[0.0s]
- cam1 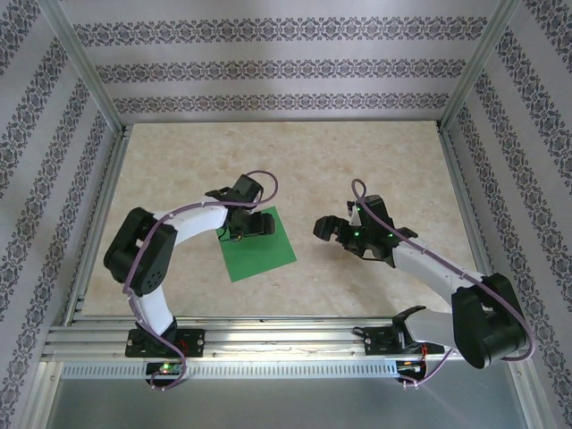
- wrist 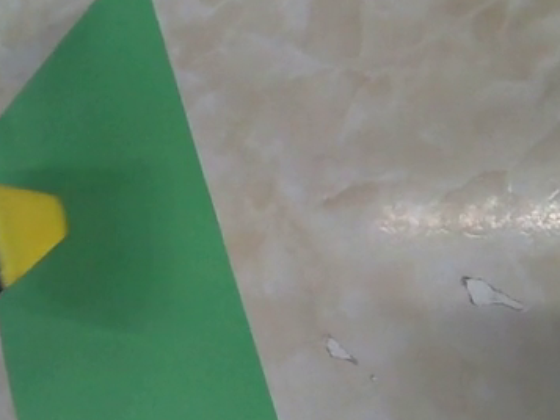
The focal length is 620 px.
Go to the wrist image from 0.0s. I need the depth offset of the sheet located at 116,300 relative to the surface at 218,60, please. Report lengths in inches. 2.0 inches
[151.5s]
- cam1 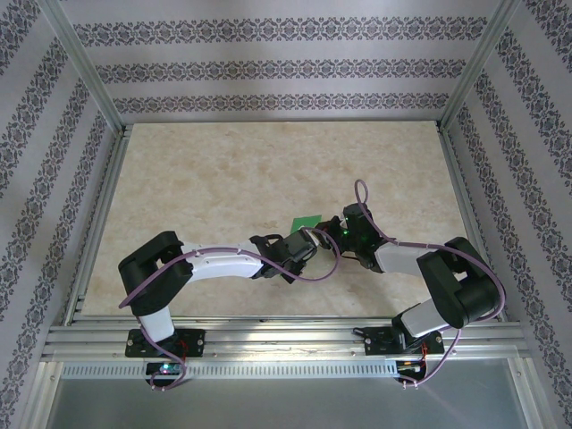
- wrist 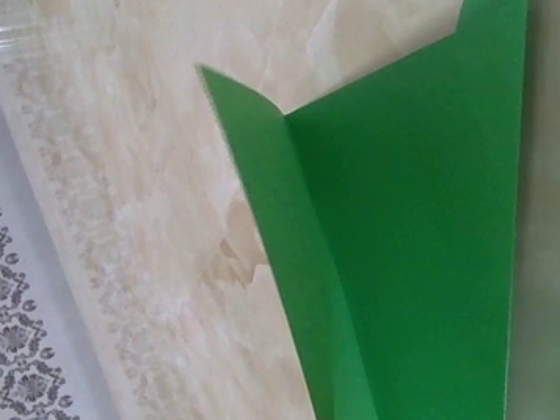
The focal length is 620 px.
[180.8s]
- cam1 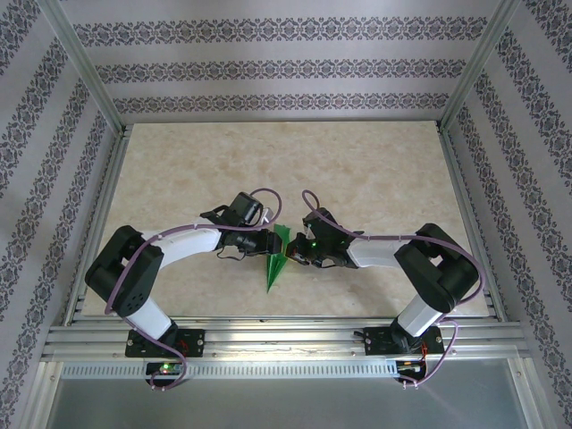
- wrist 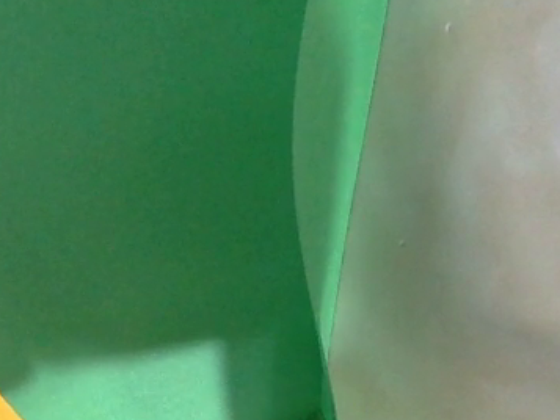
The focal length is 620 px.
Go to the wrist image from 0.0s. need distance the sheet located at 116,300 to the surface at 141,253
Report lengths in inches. 1.1 inches
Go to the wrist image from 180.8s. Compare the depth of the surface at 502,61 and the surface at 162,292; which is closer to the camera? the surface at 502,61
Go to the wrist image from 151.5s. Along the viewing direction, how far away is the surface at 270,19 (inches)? 6.3 inches
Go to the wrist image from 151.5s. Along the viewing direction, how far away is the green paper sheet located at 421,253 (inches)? 4.8 inches
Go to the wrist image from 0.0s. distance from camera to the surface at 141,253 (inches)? 10.0 inches
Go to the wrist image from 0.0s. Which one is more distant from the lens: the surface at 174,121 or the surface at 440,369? the surface at 174,121
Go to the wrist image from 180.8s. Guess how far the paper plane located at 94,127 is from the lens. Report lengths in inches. 3.5 inches
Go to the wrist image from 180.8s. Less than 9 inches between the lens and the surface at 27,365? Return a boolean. true
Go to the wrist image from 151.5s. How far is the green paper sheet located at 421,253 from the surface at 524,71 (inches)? 1.6 inches
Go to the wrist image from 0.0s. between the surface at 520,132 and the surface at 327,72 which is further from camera the surface at 327,72
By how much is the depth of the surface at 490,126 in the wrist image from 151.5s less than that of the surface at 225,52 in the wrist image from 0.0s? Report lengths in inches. 4.4 inches
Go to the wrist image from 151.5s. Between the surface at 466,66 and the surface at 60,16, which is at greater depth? the surface at 60,16
